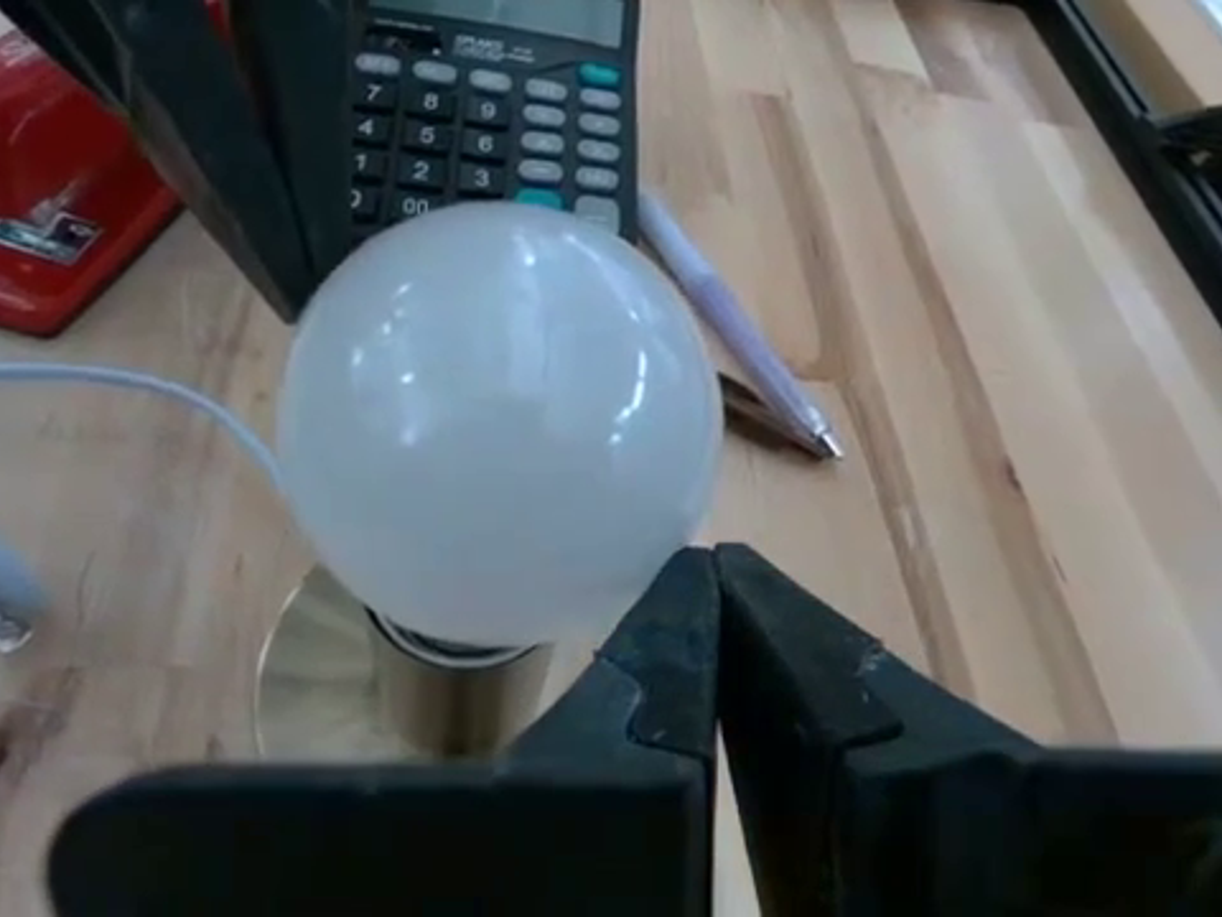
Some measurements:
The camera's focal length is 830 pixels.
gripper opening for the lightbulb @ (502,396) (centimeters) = 5.8
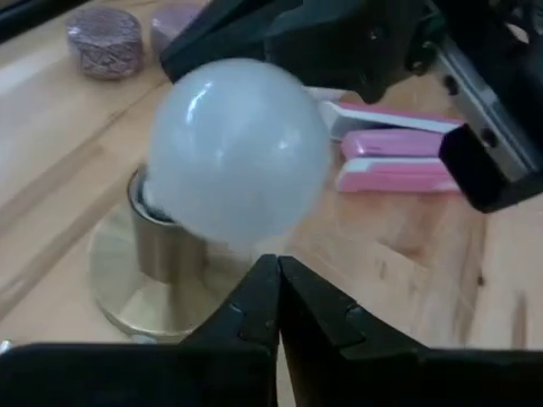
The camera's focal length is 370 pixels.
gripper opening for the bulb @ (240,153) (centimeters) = 5.5
